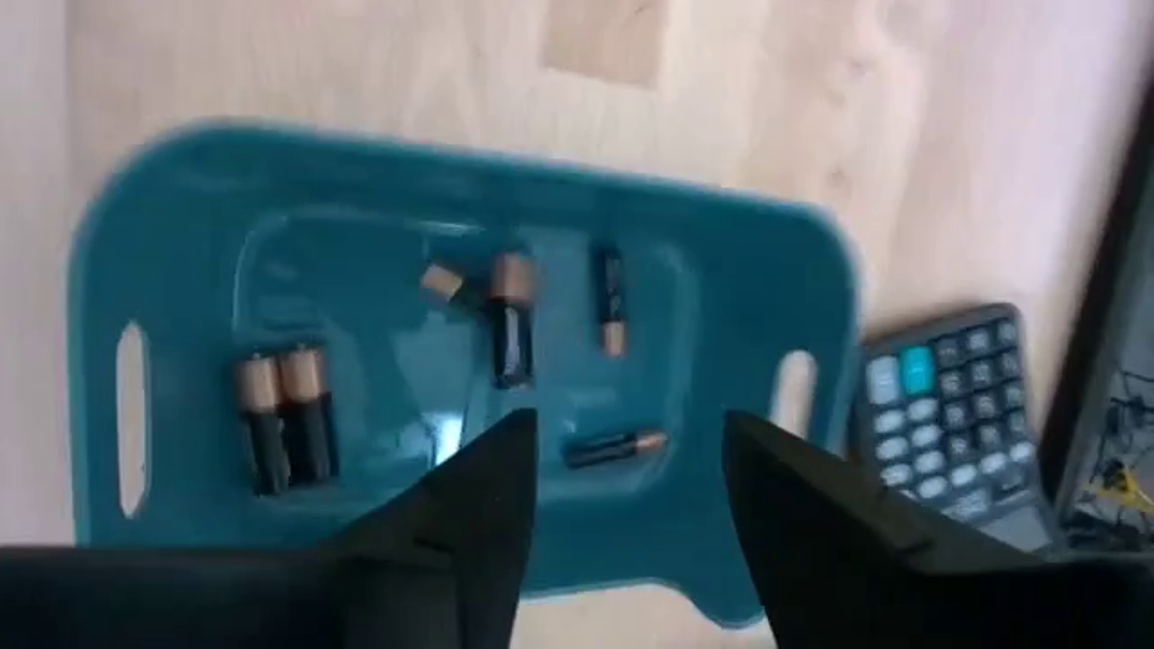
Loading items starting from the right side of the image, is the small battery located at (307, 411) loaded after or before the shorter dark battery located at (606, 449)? After.
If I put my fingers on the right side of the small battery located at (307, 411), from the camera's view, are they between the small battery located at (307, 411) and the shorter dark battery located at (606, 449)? Yes.
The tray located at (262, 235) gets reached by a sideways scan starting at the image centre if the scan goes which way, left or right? Left.
